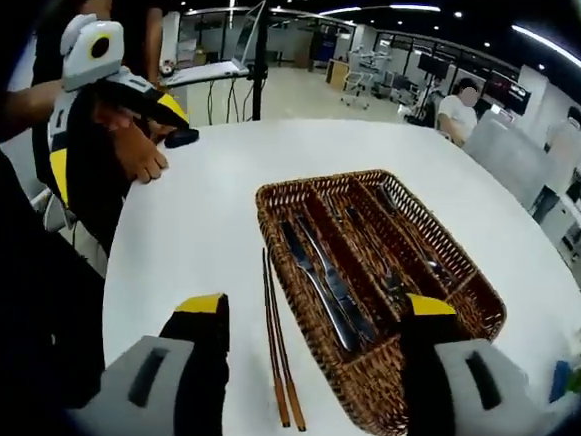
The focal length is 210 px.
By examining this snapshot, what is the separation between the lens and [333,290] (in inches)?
9.82

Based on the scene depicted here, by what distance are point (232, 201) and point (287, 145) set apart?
233 millimetres

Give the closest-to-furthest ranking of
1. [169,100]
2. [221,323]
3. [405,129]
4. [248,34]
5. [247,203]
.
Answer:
[221,323] < [169,100] < [247,203] < [248,34] < [405,129]

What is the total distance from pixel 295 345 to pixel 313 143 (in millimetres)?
469

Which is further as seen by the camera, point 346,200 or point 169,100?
point 346,200

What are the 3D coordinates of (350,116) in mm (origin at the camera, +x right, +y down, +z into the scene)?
(871, -1509, 2788)

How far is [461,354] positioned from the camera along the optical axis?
42 mm

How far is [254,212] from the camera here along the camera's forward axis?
1.122 ft

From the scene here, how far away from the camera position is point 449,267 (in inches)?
10.28

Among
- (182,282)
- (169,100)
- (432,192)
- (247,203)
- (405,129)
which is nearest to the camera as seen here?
(169,100)

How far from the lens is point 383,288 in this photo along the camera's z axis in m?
0.251

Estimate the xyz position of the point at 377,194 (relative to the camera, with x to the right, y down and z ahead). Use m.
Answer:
(0.164, -0.044, 0.373)

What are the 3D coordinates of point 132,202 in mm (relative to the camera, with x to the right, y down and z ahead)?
(-317, -24, 333)

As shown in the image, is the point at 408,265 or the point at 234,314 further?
the point at 408,265

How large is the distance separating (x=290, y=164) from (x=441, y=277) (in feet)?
1.204

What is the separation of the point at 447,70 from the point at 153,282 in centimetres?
409.2

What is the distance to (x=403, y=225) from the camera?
32.6cm

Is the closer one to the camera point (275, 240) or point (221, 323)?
point (221, 323)

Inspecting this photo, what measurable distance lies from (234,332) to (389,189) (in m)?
0.350

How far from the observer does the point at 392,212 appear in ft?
1.146

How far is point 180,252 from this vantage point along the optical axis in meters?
0.277

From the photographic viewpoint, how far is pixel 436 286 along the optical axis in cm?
21.4

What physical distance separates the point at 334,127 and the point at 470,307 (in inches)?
24.22
